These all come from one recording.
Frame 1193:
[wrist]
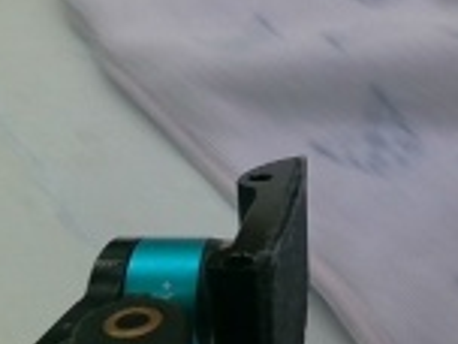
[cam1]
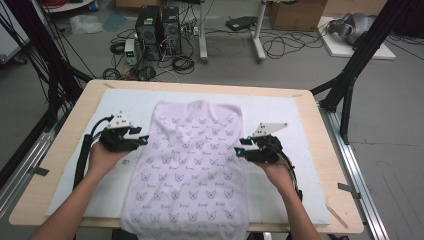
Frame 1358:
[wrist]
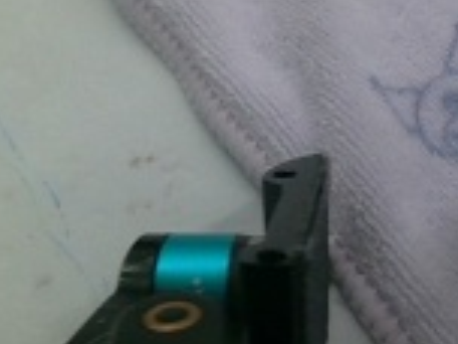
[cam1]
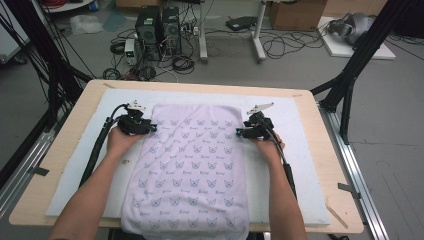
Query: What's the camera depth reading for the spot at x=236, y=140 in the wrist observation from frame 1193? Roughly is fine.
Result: 20 cm
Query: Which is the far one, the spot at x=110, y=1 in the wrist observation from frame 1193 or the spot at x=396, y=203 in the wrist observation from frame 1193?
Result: the spot at x=110, y=1 in the wrist observation from frame 1193
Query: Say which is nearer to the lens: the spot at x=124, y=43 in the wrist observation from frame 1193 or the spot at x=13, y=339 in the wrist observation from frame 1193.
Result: the spot at x=13, y=339 in the wrist observation from frame 1193
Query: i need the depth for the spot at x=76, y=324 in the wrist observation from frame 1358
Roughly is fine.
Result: 11 cm
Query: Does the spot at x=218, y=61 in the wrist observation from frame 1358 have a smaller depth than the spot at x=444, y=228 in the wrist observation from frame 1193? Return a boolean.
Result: true
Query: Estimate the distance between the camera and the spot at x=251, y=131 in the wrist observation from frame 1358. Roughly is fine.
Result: 12 cm
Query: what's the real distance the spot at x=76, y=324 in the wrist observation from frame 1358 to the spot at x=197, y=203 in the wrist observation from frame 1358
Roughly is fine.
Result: 3 cm
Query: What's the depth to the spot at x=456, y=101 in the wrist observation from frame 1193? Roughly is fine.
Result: 19 cm
